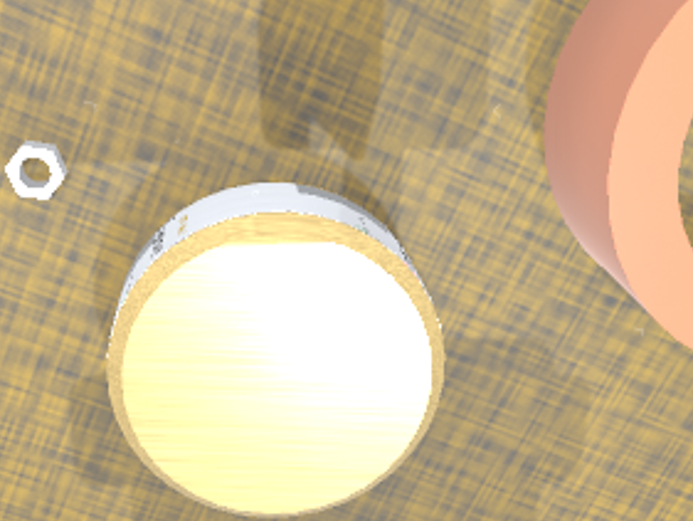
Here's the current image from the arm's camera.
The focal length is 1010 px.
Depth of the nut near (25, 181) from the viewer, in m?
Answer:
0.255
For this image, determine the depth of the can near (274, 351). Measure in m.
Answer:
0.246
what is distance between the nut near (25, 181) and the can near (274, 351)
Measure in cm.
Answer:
7.8
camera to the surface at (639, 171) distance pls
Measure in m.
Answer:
0.227
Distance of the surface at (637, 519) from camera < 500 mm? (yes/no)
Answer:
Yes
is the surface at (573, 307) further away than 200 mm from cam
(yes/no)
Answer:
Yes
